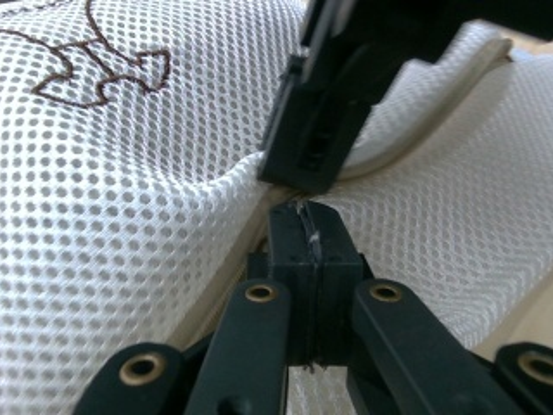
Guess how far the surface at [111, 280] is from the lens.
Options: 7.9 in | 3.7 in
3.7 in
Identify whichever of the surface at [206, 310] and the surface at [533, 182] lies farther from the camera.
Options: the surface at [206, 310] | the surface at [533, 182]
the surface at [533, 182]
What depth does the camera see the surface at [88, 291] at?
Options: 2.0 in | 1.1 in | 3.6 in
3.6 in
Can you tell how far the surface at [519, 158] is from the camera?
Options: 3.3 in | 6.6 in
6.6 in
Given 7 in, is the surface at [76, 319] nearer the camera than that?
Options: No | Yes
Yes
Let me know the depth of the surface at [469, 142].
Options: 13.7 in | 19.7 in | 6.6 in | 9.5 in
6.6 in
